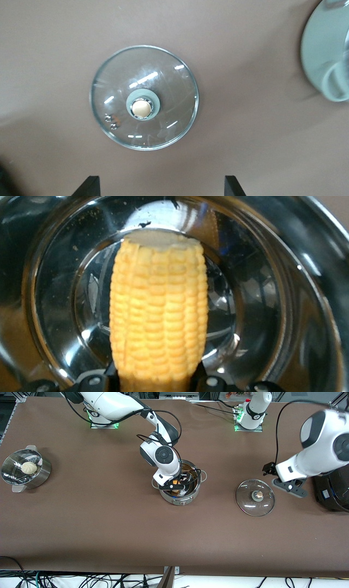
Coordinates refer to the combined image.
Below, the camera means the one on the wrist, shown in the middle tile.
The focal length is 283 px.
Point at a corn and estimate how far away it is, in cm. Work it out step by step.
Pixel: (157, 323)
Endpoints: (110, 330), (206, 330)
Size in the image = 206 - 110 = 96 px
Actual size ≈ 4.2 cm
Depth = focal length · actual size / size in the image = 283 · 4.2 / 96 = 12.4 cm
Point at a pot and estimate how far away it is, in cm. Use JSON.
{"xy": [295, 220], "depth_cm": 10.2}
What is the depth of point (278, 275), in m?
0.15
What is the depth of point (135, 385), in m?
0.12
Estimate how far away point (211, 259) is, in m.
0.19
